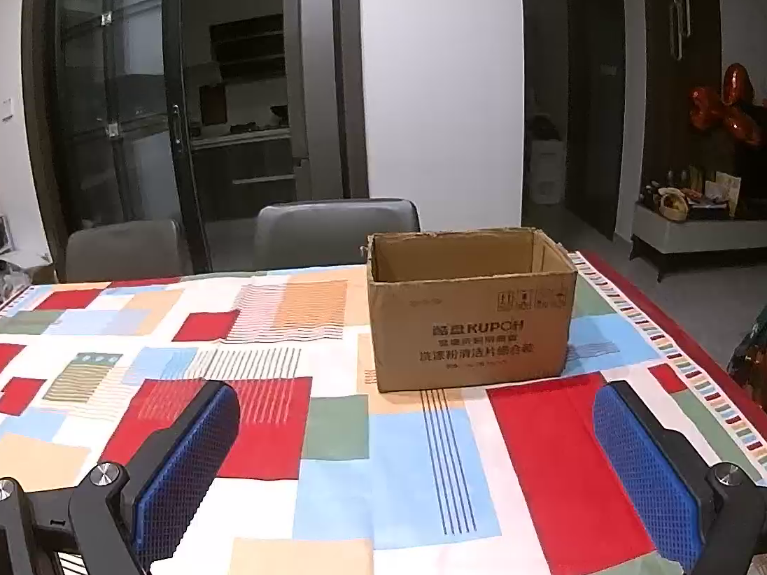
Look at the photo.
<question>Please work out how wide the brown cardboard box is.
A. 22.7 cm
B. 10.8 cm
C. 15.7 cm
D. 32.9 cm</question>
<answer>A</answer>
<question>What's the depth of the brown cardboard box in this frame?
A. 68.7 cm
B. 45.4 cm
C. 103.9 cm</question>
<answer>B</answer>
